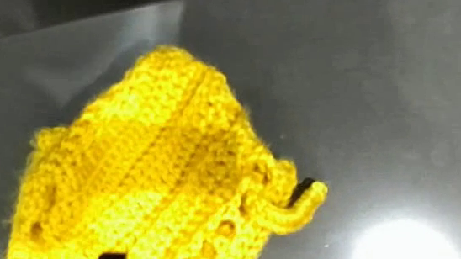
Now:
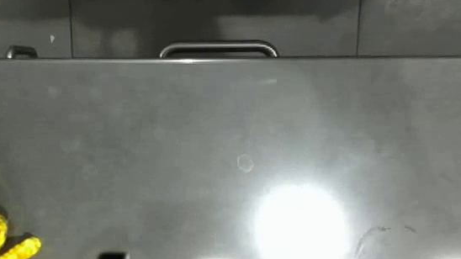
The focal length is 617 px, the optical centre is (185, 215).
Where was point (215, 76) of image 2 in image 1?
out of view
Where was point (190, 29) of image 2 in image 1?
hidden
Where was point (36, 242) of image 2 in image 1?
[322, 187]
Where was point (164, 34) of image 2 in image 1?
hidden
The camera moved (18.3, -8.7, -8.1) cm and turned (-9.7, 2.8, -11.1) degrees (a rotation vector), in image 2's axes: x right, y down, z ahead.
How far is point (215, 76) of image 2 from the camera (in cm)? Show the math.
Same point in image 1: out of view, so can't triangulate
Estimated depth ≈ 42.7 cm
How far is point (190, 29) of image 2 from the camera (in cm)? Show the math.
Same point in image 1: hidden, so can't triangulate
Estimated depth ≈ 128.8 cm
